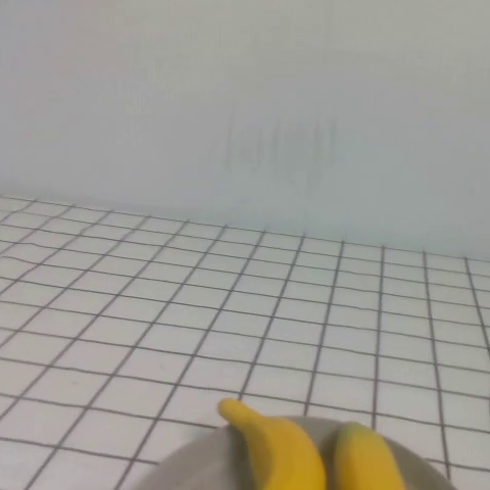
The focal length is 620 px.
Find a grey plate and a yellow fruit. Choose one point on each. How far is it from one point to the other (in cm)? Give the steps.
Grey plate: at (213, 461), depth ~ 37.5 cm
Yellow fruit: at (288, 441), depth ~ 36.7 cm
Difference across the image ~ 4.7 cm
Depth difference = 37.5 - 36.7 = 0.8 cm
Straight-line distance = sqrt(difference across the image**2 + depth difference**2) = sqrt(4.7**2 + 0.8**2) = 4.8 cm
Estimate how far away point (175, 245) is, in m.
0.718
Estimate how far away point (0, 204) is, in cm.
78.2
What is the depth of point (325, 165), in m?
0.716
